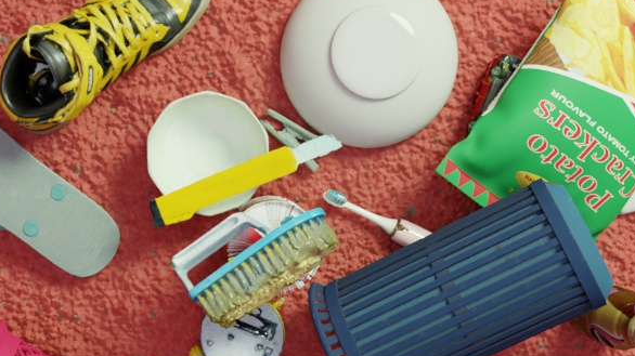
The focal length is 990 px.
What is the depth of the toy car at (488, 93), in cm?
98.1
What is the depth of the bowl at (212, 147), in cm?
96.5
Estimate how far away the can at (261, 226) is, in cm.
94.7
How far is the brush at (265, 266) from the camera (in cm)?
86.2
